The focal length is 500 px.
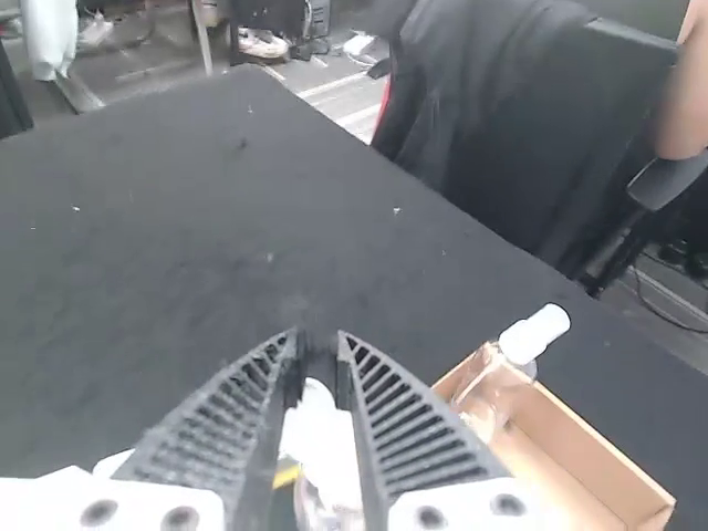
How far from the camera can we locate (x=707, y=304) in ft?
4.484

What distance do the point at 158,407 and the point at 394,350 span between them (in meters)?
0.189

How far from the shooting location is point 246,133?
1.942 ft

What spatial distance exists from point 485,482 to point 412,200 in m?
0.474

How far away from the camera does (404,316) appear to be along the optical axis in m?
0.444

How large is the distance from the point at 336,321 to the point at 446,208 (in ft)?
0.617

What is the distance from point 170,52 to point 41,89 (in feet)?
1.663

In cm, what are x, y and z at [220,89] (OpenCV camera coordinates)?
(-16.4, -21.9, 64.5)

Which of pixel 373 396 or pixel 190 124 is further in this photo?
pixel 190 124

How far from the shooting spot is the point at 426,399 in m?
0.100

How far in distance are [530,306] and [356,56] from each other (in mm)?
1969

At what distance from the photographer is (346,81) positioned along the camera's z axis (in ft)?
6.771

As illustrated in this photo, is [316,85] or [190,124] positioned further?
[316,85]

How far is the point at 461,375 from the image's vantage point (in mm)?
392

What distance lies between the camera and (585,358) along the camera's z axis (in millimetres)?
435

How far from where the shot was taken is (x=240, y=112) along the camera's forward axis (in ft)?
2.024

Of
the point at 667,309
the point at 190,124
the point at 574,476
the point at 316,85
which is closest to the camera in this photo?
the point at 574,476

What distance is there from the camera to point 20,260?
451mm

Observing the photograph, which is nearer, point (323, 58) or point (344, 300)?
point (344, 300)

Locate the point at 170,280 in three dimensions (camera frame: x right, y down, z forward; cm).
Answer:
(-15.8, 1.8, 44.7)

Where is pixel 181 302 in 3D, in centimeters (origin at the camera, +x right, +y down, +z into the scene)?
(-14.4, 3.7, 43.4)

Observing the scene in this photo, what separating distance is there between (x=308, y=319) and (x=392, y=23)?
423 mm

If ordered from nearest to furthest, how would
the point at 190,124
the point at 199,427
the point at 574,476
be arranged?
the point at 199,427 → the point at 574,476 → the point at 190,124
